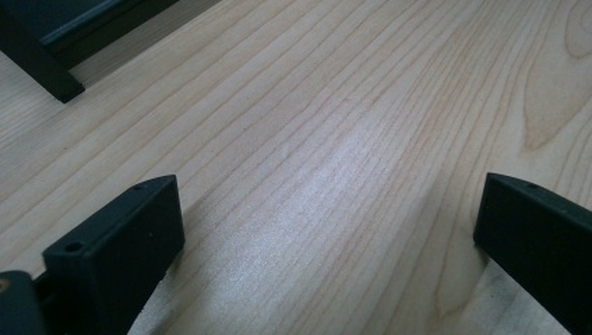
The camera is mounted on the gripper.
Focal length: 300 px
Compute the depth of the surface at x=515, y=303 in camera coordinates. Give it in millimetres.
82

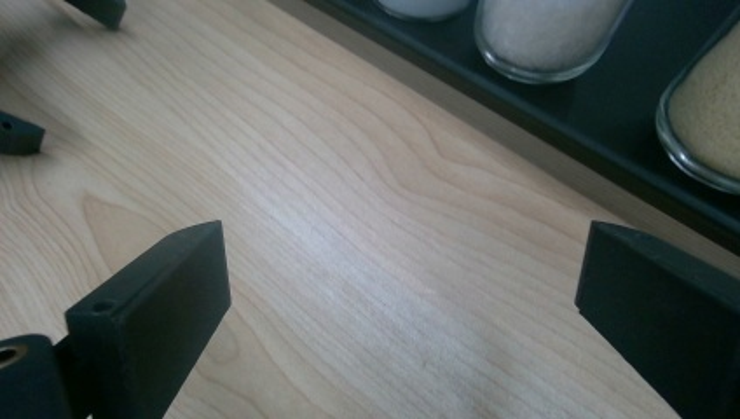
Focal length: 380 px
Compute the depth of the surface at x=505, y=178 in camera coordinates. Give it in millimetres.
159

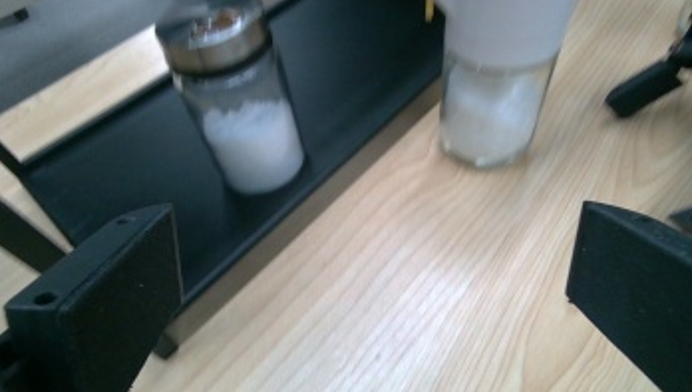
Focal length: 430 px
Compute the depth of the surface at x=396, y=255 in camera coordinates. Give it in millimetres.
224

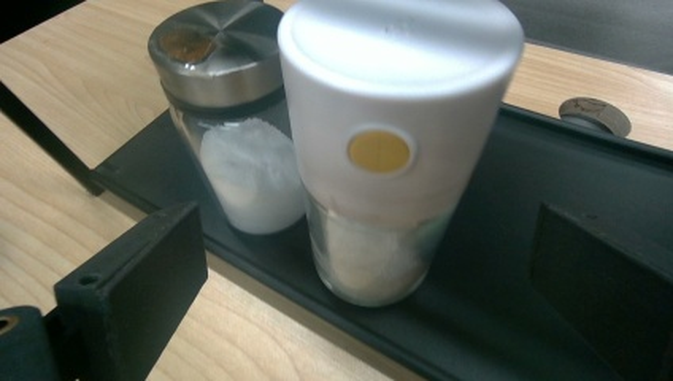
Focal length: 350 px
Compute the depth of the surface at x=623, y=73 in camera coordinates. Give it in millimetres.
289

